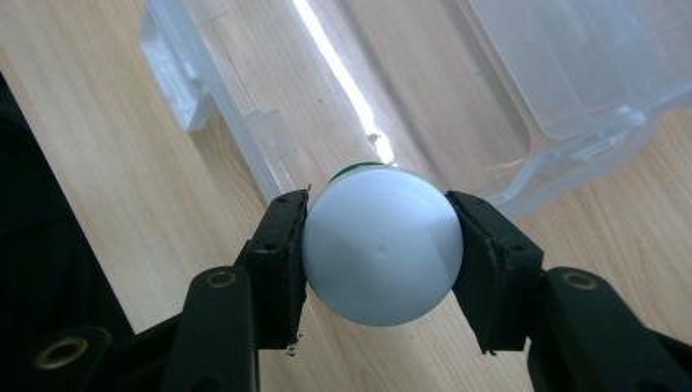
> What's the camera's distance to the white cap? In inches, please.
3.3
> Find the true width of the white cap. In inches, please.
1.6
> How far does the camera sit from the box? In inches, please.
10.5
